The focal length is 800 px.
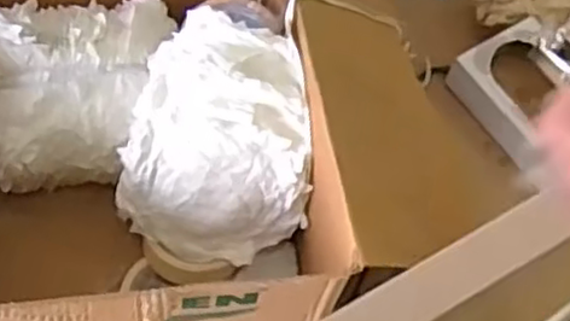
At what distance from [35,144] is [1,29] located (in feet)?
0.361

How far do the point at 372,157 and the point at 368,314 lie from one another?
0.386m

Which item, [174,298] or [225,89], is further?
[225,89]

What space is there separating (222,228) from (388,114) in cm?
18.6

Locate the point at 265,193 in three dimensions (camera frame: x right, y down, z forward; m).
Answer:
(-0.018, 0.030, 0.724)

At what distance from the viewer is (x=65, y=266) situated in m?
0.766

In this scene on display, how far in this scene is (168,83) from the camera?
710mm

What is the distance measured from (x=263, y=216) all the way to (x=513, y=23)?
40.2 cm

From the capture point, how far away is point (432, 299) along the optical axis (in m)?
0.315

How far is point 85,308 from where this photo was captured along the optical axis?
22.58 inches

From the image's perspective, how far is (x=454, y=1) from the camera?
995 mm

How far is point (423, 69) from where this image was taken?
37.01 inches

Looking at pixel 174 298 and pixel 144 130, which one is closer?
pixel 174 298

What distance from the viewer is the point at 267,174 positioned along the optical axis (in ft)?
2.344

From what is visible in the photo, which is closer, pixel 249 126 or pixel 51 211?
pixel 249 126

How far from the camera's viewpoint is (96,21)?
0.750 m

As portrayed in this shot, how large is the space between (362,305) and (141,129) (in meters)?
0.439

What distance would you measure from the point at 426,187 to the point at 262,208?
0.482 feet

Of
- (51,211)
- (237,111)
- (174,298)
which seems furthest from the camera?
(51,211)

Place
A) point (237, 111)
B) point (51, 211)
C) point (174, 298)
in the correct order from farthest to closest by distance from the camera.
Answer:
point (51, 211) > point (237, 111) > point (174, 298)

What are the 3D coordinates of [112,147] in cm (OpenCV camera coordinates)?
(-16.2, -1.2, 74.5)

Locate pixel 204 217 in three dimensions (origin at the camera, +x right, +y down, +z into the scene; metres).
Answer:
(-0.075, 0.053, 0.740)

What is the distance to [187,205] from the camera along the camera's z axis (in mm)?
726
